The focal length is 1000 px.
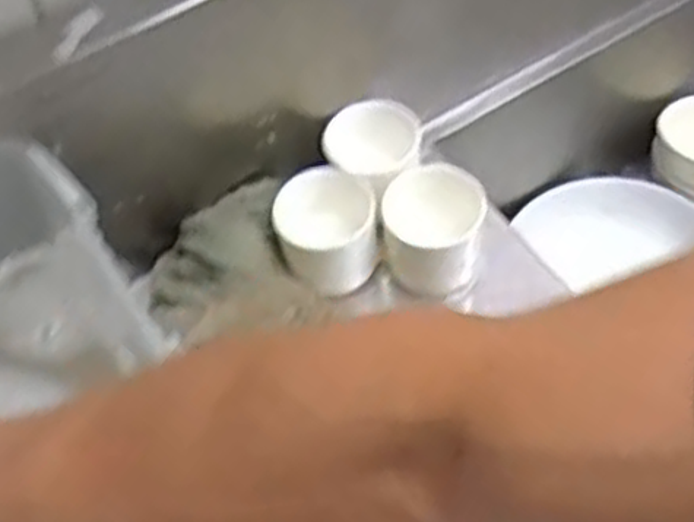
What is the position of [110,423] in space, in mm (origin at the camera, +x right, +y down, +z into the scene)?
(-85, 58, 358)

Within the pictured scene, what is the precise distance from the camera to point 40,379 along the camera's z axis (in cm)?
54.8

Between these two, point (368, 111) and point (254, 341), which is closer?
point (254, 341)

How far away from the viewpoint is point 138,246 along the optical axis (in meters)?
0.700

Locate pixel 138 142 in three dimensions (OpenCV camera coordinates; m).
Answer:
(-0.145, -0.082, 0.689)

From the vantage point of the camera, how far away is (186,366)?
33.7cm

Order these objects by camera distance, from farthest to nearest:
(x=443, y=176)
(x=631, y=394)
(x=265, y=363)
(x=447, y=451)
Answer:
(x=443, y=176), (x=265, y=363), (x=447, y=451), (x=631, y=394)

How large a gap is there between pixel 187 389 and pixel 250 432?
0.089 ft

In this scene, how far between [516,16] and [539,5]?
2.8 centimetres

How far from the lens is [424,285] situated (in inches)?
27.23

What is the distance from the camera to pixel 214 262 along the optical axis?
2.181ft

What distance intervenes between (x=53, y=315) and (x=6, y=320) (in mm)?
26

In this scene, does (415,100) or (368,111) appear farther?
(415,100)

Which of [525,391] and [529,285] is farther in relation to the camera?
[529,285]

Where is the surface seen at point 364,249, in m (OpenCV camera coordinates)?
(0.012, -0.008, 0.673)

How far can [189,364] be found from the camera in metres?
0.337

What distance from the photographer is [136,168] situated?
0.696m

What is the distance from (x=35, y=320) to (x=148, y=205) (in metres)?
0.156

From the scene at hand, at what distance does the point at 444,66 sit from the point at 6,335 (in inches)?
24.38

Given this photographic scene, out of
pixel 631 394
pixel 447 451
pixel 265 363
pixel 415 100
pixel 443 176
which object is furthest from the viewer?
pixel 415 100

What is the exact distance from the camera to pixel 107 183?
696 millimetres

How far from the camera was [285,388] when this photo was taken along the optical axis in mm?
320

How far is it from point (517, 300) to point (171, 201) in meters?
0.254
